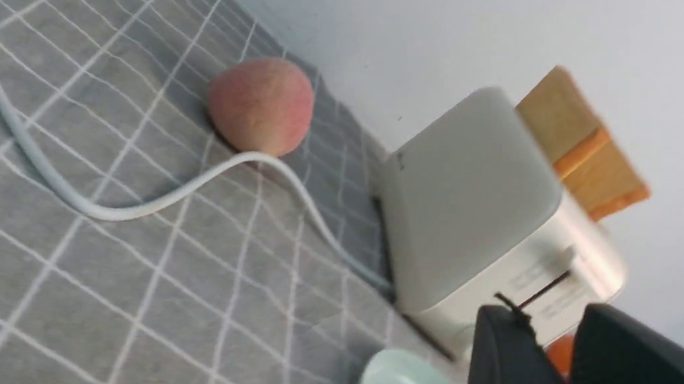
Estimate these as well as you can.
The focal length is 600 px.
Prompt: I'd like the distance from the camera to the surface at 501,290.
Response: 46 cm.

Prompt: Am I right that the bread machine at 470,194 is closer to the camera than the surface at 238,192, or not? (yes/no)
Response: No.

Prompt: In terms of depth, which comes first from the camera: the surface at 321,374 or the surface at 301,197?
Response: The surface at 321,374.

Prompt: Which is nearer to us in this shot, the surface at 543,328 or the surface at 656,316?
Response: The surface at 543,328.

